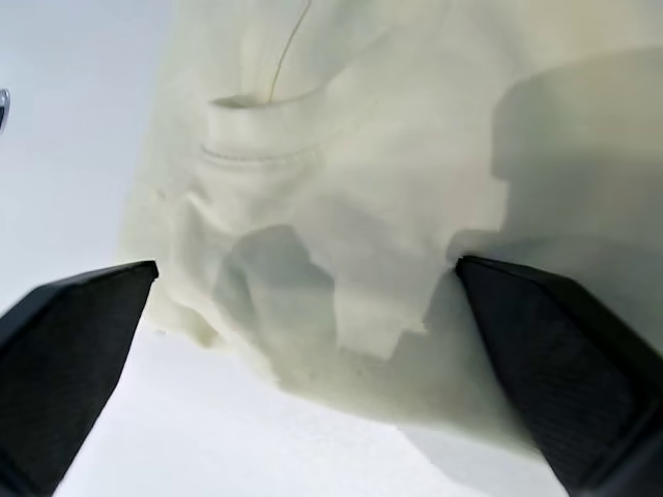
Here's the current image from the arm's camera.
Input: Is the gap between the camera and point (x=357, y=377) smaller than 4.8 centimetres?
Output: Nope
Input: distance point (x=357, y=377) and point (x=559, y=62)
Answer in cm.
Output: 11 centimetres
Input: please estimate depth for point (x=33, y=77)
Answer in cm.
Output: 27 centimetres
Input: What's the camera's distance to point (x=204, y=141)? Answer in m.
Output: 0.13 metres
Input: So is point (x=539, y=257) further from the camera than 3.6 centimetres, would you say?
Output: Yep
